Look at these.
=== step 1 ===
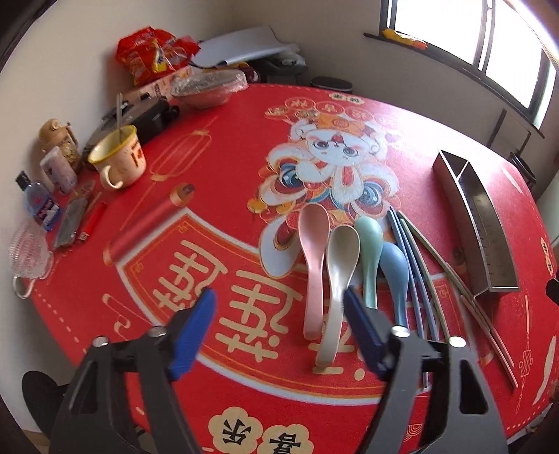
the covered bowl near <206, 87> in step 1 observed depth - 40 cm
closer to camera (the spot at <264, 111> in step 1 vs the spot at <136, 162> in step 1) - the spot at <136, 162> in step 1
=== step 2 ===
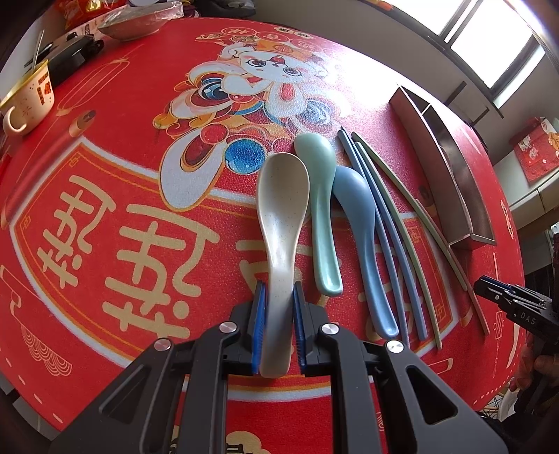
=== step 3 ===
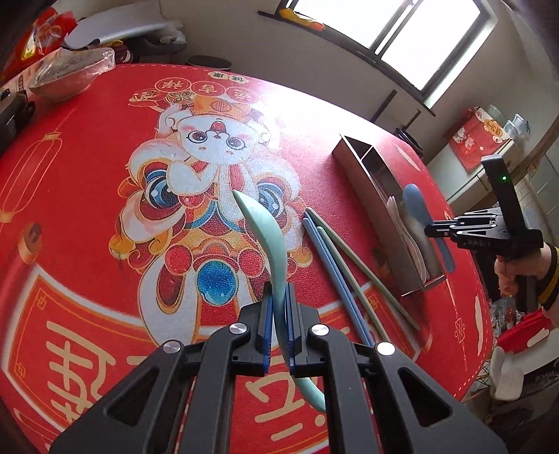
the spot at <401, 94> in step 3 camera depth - 113 cm
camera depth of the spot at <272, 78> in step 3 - 101 cm
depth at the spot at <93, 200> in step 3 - 15 cm
